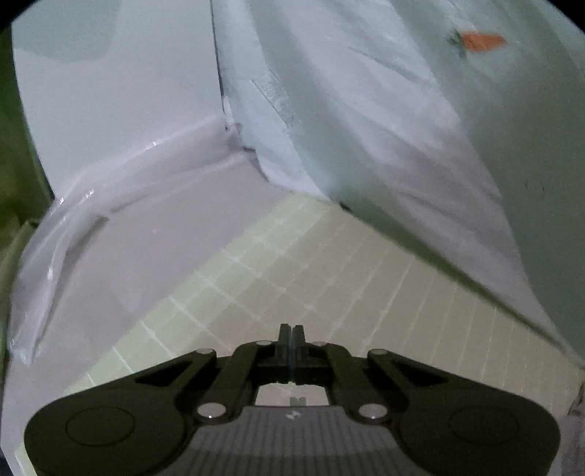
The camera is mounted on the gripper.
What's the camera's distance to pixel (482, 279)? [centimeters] 32.7 cm
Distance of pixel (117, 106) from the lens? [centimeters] 34.6 cm
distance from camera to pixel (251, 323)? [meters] 0.304 m
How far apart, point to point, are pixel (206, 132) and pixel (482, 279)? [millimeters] 559 mm
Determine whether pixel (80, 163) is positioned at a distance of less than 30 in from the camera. Yes
